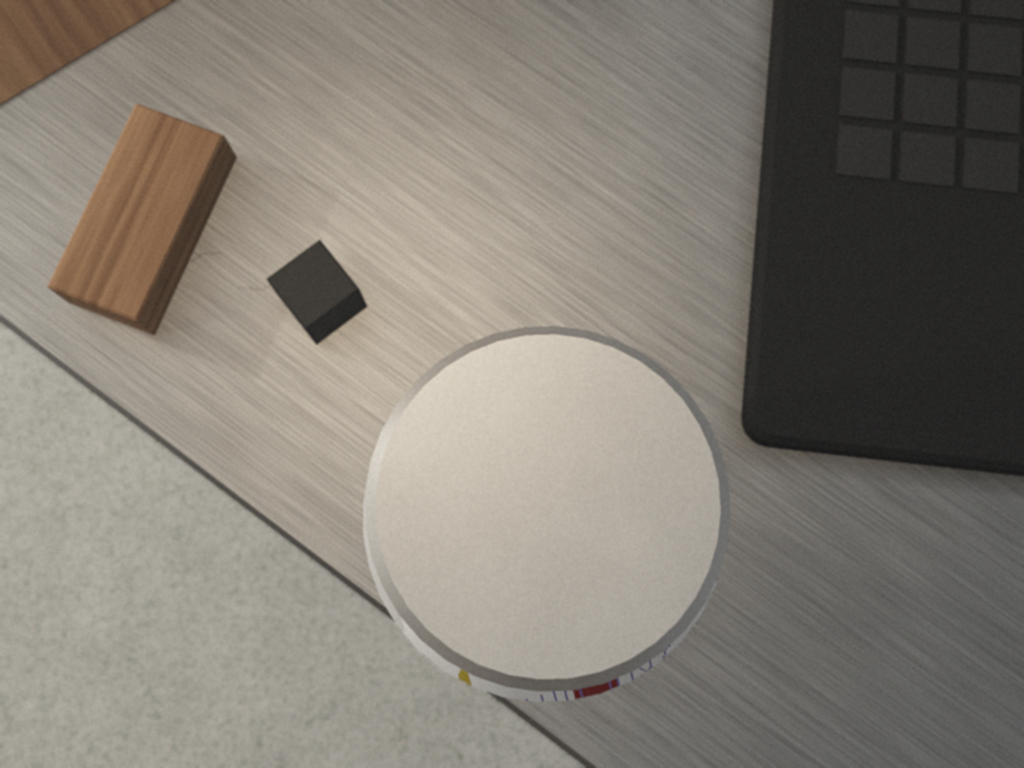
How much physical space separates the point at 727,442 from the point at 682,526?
16.1 centimetres

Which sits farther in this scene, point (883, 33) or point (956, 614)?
point (883, 33)

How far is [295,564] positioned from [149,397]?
734 millimetres

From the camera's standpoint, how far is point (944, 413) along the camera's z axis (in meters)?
0.336

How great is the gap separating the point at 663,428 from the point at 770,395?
0.153m

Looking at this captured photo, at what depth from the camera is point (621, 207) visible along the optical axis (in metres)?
0.362

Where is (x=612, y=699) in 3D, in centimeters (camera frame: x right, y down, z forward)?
(2.8, 8.9, 33.1)

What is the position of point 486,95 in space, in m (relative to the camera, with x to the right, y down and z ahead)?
(-0.008, -0.091, 0.369)

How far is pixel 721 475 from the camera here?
0.630 feet

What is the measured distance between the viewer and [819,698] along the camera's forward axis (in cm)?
33.1

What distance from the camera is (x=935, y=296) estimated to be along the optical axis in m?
0.343

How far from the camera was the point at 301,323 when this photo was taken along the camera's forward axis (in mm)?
335

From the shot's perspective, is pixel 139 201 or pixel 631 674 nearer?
pixel 631 674

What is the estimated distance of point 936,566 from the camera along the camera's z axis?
0.339m

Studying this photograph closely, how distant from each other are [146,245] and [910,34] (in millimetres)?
239

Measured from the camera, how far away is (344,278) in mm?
337

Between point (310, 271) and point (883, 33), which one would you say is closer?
point (310, 271)

